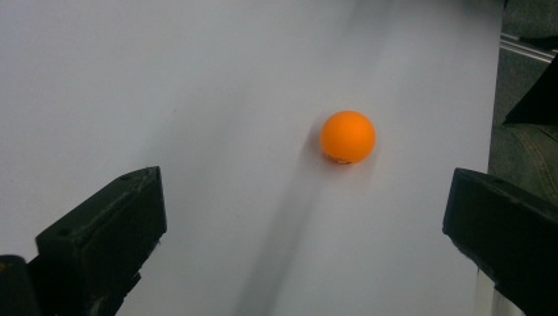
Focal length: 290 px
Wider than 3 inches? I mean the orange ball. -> Nope.
